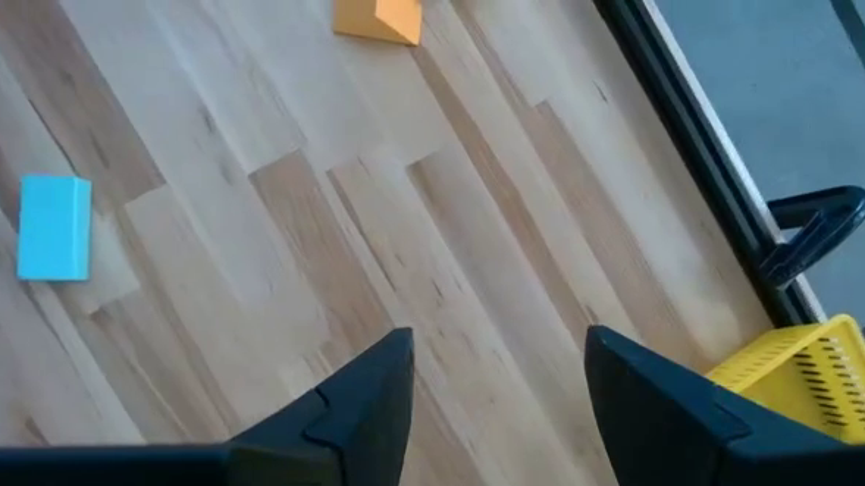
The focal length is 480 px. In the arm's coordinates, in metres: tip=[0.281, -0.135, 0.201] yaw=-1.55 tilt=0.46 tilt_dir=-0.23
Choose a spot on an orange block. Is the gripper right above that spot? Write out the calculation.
Orange block: at (386, 22)
Where the gripper would land: (435, 320)
Error right in the picture ≈ -0.036 m
Error up in the picture ≈ 0.189 m
Picture right, in the arm's axes = (cos(yaw), sin(yaw)) = (cos(-1.55), sin(-1.55)) = (0.021, -1.000)
Picture up, in the arm's axes = (-sin(yaw), cos(yaw)) = (1.000, 0.021)
Move = error right × picture right + error up × picture up = -0.036 × (0.021, -1.000) + 0.189 × (1.000, 0.021) = (0.188, 0.040) m
Target = tip + move = (0.281, -0.135) + (0.188, 0.040) = (0.469, -0.095) m
Length of the move = √(0.188² + 0.040²) = 0.192 m
Lined up (within 0.02 m)? 0.192 ≥ 0.02, so no
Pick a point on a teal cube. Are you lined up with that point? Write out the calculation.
Teal cube: at (55, 196)
Where the gripper would land: (435, 320)
Error right in the picture ≈ -0.225 m
Error up in the picture ≈ 0.072 m
Picture right, in the arm's axes = (cos(yaw), sin(yaw)) = (cos(-1.55), sin(-1.55)) = (0.021, -1.000)
Picture up, in the arm's axes = (-sin(yaw), cos(yaw)) = (1.000, 0.021)
Move = error right × picture right + error up × picture up = -0.225 × (0.021, -1.000) + 0.072 × (1.000, 0.021) = (0.067, 0.227) m
Target = tip + move = (0.281, -0.135) + (0.067, 0.227) = (0.348, 0.092) m
Length of the move = √(0.067² + 0.227²) = 0.237 m
Lined up (within 0.02 m)? 0.237 ≥ 0.02, so no
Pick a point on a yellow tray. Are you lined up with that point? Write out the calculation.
Yellow tray: at (805, 372)
Where the gripper would land: (435, 320)
Error right in the picture ≈ 0.276 m
Error up in the picture ≈ -0.039 m
Picture right, in the arm's axes = (cos(yaw), sin(yaw)) = (cos(-1.55), sin(-1.55)) = (0.021, -1.000)
Picture up, in the arm's axes = (-sin(yaw), cos(yaw)) = (1.000, 0.021)
Move = error right × picture right + error up × picture up = 0.276 × (0.021, -1.000) + (-0.039) × (1.000, 0.021) = (-0.033, -0.277) m
Target = tip + move = (0.281, -0.135) + (-0.033, -0.277) = (0.248, -0.412) m
Length of the move = √((-0.033)² + (-0.277)²) = 0.279 m
Lined up (within 0.02 m)? 0.279 ≥ 0.02, so no
